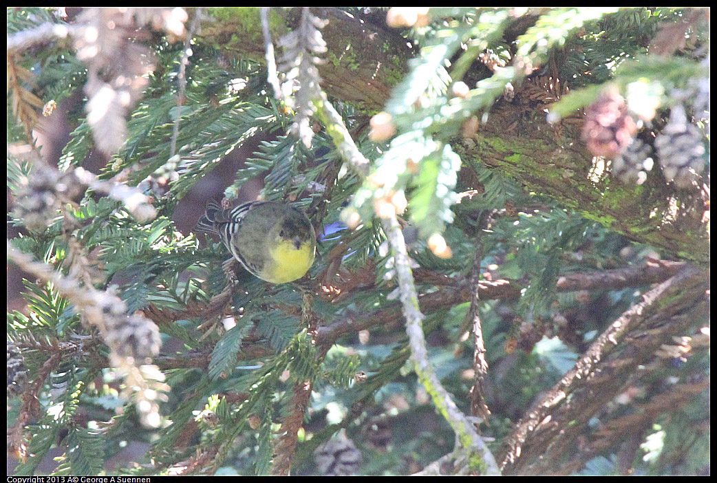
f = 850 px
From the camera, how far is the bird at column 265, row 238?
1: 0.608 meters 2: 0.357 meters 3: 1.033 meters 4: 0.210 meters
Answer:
1: 0.608 meters
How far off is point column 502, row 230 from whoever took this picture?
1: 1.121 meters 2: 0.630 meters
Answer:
2: 0.630 meters
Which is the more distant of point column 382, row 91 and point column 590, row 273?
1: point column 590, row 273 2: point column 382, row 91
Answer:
1: point column 590, row 273
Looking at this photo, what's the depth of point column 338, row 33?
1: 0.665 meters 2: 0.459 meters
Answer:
2: 0.459 meters
